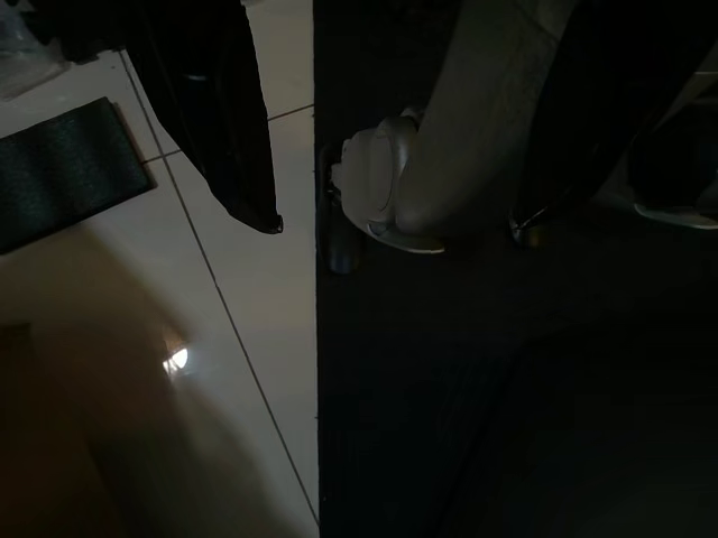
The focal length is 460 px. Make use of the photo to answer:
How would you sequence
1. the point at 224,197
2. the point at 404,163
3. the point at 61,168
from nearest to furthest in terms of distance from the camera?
the point at 224,197
the point at 404,163
the point at 61,168

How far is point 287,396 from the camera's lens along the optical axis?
654 millimetres

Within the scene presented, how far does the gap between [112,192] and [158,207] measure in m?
0.066

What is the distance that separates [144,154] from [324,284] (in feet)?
1.041

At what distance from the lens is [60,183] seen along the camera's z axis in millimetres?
617

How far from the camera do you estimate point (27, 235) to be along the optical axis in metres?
0.616

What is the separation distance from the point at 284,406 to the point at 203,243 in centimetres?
26.2

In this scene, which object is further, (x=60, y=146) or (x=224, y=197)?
(x=60, y=146)

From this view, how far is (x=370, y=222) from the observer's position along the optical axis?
0.367 m

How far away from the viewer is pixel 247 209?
8.8cm

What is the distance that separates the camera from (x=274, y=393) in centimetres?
65.4

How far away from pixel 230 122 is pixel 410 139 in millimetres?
239

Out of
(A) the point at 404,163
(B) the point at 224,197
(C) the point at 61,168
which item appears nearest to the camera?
(B) the point at 224,197

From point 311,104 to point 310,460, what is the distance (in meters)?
0.518

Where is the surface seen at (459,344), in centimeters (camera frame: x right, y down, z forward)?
(15.1, 12.3, 69.3)

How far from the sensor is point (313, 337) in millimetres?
651

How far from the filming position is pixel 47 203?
615 mm

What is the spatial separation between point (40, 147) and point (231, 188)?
690mm

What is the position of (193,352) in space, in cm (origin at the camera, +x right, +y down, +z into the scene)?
(-23.9, 12.8, 65.4)

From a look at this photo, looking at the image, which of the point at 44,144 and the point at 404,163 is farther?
the point at 44,144

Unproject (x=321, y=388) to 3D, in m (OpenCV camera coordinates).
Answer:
(-0.058, 0.190, 0.693)

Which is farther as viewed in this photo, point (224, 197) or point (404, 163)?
point (404, 163)

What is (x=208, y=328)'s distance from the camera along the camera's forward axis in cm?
65.3
